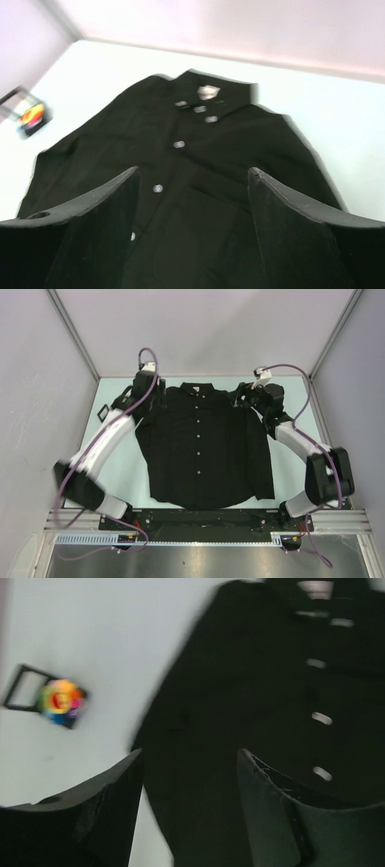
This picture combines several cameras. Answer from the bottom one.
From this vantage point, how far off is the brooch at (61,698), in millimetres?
around 373 mm
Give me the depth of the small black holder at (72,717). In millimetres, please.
around 388 mm
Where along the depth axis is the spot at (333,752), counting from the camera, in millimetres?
around 365 mm
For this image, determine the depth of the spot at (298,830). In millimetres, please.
around 64 mm
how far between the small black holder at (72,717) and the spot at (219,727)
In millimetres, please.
around 236 mm
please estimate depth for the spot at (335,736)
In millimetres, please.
around 368 mm
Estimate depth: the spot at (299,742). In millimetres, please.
around 369 mm
